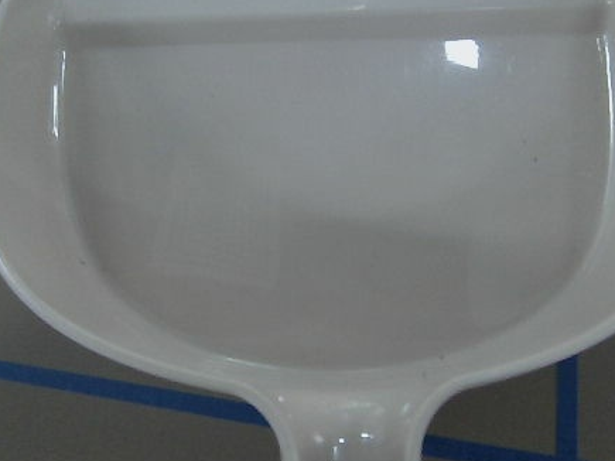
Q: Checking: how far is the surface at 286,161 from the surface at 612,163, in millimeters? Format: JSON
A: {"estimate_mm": 110}
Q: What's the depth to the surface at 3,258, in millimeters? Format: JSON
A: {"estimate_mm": 172}
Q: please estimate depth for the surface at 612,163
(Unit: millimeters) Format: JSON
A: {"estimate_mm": 219}
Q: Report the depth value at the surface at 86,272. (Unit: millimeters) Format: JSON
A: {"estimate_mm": 205}
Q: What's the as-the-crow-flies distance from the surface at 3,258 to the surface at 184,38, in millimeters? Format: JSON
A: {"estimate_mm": 115}
